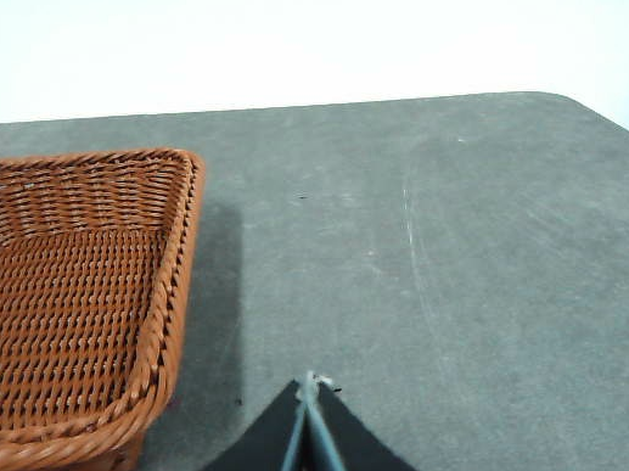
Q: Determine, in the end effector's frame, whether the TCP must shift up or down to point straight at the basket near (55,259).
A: It's down in the gripper's frame.
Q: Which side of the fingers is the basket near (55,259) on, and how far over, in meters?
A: I'd say 0.181 m to the left.
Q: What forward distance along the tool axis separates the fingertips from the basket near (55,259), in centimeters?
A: Looks like 26.3 cm.
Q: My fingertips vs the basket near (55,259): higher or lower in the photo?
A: The fingertips are lower in the photo.
